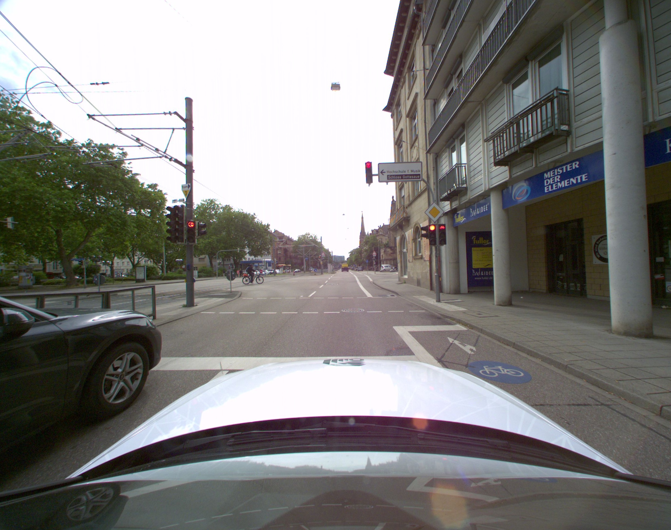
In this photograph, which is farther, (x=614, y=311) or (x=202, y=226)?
(x=202, y=226)

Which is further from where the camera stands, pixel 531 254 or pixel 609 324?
pixel 531 254

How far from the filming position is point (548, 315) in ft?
21.0

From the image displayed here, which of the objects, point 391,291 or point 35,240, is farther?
point 35,240

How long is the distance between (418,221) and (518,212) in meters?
5.02

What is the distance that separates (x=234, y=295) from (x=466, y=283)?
454 inches

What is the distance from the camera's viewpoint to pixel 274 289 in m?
17.6

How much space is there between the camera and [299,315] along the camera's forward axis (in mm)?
7656

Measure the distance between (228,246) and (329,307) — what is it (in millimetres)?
65777

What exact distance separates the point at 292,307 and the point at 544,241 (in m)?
11.2

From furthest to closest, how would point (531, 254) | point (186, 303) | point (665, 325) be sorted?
point (531, 254) → point (186, 303) → point (665, 325)

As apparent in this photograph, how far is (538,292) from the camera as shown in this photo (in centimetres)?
1121

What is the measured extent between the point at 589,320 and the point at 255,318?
830cm

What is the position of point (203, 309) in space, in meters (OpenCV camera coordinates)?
(-4.72, 1.58, 8.65)

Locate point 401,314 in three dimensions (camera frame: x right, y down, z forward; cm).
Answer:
(185, 151, 753)

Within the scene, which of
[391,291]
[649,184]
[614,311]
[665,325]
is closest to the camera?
[614,311]

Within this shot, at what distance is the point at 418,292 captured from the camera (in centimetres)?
1306

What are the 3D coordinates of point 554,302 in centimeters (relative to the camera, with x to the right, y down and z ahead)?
(719, 129, 844)

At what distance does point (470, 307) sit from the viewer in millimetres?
8223

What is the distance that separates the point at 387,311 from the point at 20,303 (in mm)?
7406

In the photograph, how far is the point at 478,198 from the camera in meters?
10.00

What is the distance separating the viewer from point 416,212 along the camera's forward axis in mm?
15813

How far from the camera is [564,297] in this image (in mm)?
9285
